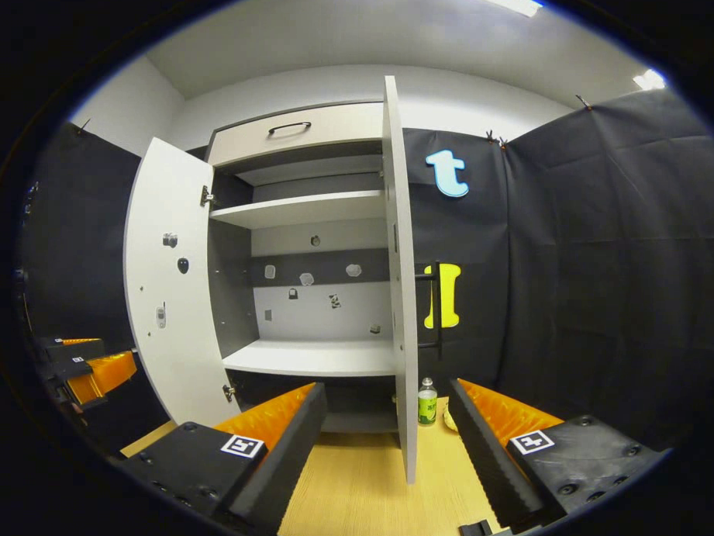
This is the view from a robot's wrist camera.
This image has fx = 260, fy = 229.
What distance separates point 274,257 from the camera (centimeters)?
80.7 cm
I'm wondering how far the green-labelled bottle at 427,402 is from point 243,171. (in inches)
36.8 in
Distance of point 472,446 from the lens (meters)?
0.077 m
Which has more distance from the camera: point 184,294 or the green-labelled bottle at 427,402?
The green-labelled bottle at 427,402
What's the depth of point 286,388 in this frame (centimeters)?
70.8 cm
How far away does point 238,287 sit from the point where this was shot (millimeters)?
725 mm
